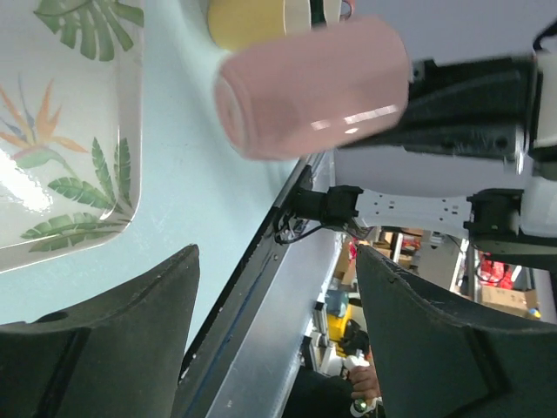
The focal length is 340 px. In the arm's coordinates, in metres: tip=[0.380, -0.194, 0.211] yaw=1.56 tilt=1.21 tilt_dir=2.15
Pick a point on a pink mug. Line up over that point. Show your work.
Pink mug: pixel (322, 89)
Spot straight below the gripper: (12, 200)
Offset right in the picture ≈ 0.085 m
Offset up in the picture ≈ 0.068 m
Picture right, in the arm's axes = (cos(yaw), sin(yaw)) = (cos(1.56), sin(1.56)) = (0.011, 1.000)
Picture up, in the arm's axes = (-sin(yaw), cos(yaw)) = (-1.000, 0.011)
Move = offset right × picture right + offset up × picture up = 0.085 × (0.011, 1.000) + 0.068 × (-1.000, 0.011) = (-0.067, 0.086) m
Target = tip + move = (0.380, -0.194) + (-0.067, 0.086) = (0.313, -0.108) m
Distance to move = √((-0.067)² + 0.086²) = 0.109 m
Lined up before moving (within 0.02 m)? 0.109 ≥ 0.02, so no
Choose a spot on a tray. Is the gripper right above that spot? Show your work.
Tray: pixel (72, 52)
Spot straight below the gripper: (12, 200)
Offset right in the picture ≈ 0.063 m
Offset up in the picture ≈ 0.098 m
Picture right, in the arm's axes = (cos(yaw), sin(yaw)) = (cos(1.56), sin(1.56)) = (0.011, 1.000)
Picture up, in the arm's axes = (-sin(yaw), cos(yaw)) = (-1.000, 0.011)
Move = offset right × picture right + offset up × picture up = 0.063 × (0.011, 1.000) + 0.098 × (-1.000, 0.011) = (-0.097, 0.064) m
Target = tip + move = (0.380, -0.194) + (-0.097, 0.064) = (0.283, -0.130) m
Distance to move = √((-0.097)² + 0.064²) = 0.116 m
Lined up (within 0.02 m)? 0.116 ≥ 0.02, so no
